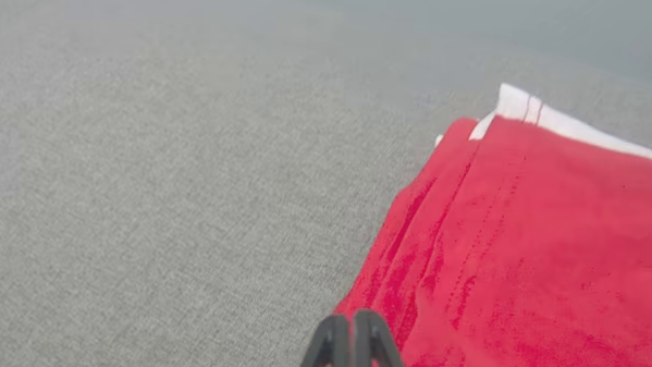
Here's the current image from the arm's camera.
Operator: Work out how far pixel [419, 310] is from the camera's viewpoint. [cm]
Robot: Roughly 17.0 cm
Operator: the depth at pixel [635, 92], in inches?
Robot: Roughly 11.6 in
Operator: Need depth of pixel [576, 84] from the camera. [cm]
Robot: Roughly 30.1 cm
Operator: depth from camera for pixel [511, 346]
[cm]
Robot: Roughly 15.9 cm
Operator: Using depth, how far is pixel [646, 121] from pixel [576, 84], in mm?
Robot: Roughly 43 mm
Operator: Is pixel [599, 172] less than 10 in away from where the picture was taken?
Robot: Yes
